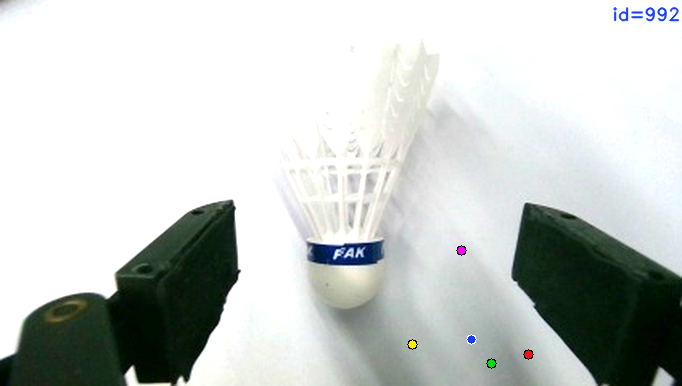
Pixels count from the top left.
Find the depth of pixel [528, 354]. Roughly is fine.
roughly 11 cm
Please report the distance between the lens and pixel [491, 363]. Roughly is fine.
roughly 11 cm
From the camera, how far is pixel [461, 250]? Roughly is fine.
roughly 13 cm
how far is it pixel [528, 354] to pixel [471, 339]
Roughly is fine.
roughly 2 cm
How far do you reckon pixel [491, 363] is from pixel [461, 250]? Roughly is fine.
roughly 4 cm
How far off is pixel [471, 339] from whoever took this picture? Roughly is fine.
roughly 12 cm
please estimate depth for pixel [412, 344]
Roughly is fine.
roughly 12 cm
